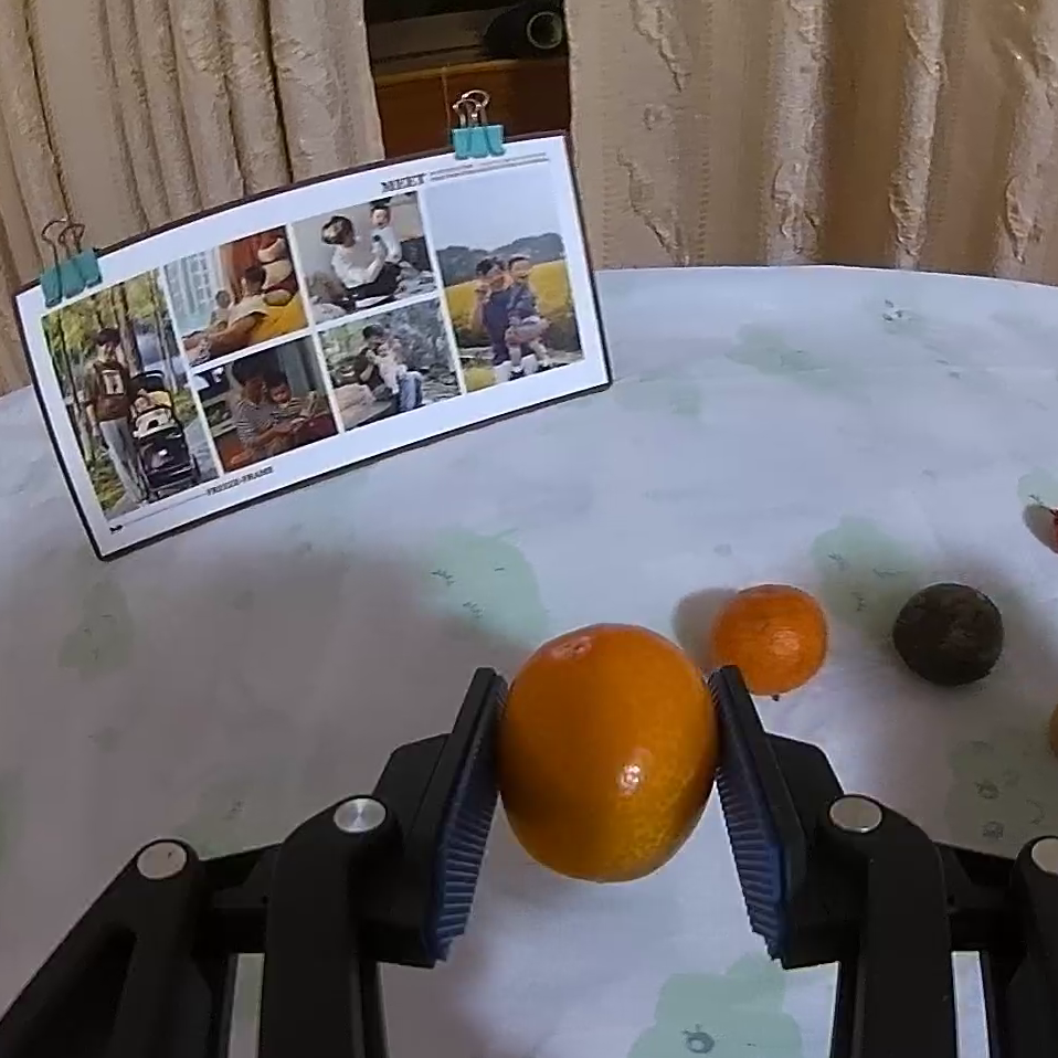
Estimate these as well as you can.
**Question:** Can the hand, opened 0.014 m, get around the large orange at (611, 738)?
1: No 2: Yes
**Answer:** 1

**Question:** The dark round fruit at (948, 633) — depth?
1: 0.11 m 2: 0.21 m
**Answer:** 2

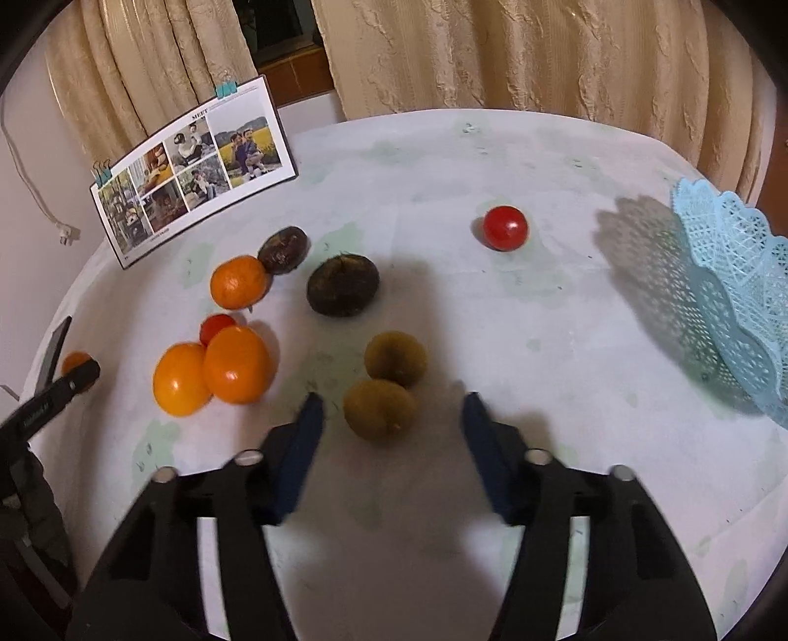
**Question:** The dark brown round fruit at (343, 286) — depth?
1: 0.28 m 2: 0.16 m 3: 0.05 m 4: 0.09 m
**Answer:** 2

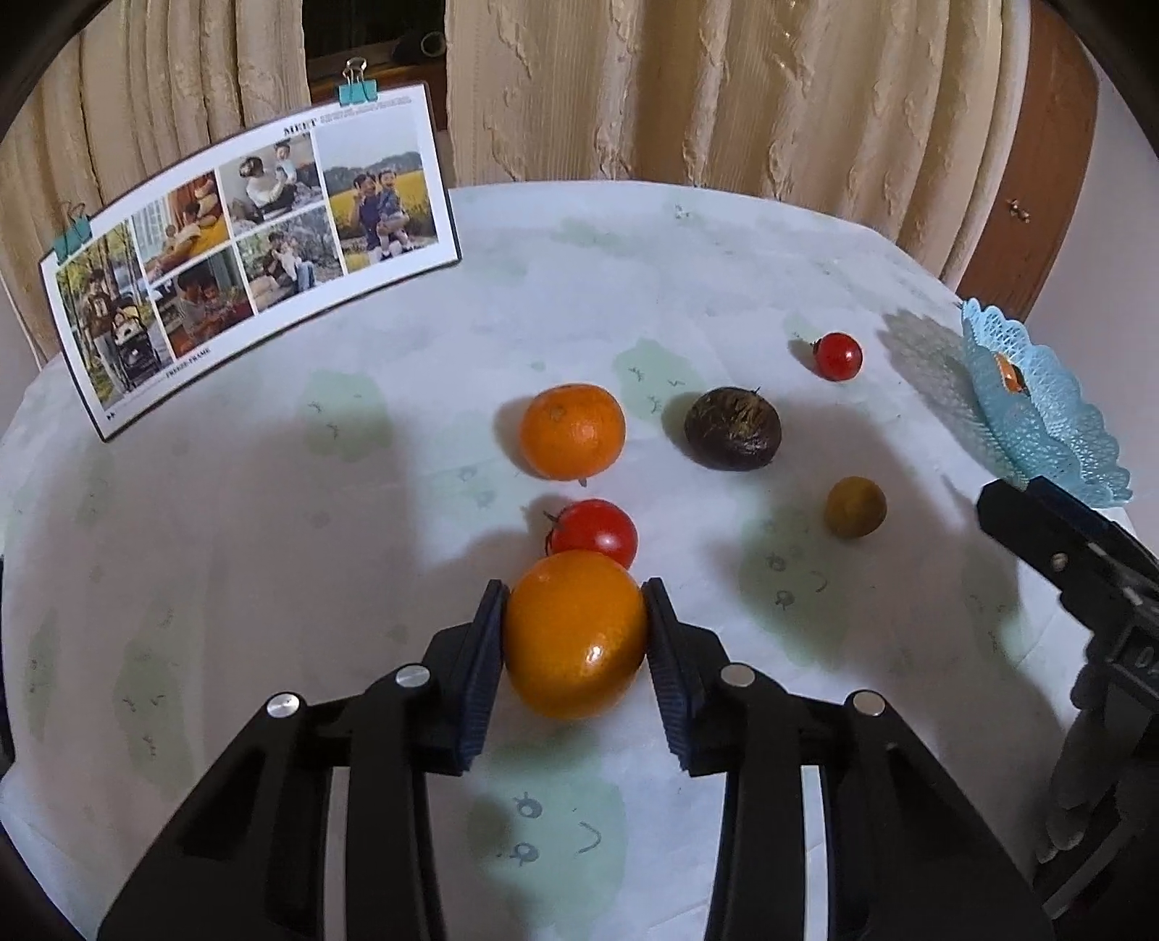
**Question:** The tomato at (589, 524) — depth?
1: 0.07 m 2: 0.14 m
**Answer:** 2

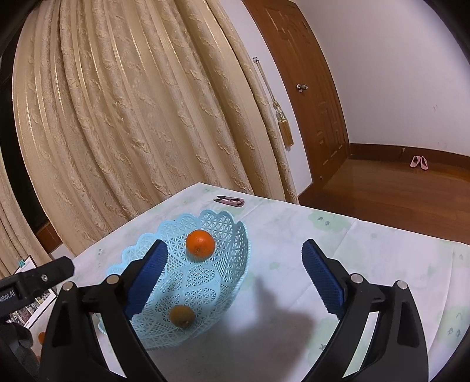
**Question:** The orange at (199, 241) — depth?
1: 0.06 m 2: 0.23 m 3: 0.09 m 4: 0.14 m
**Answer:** 2

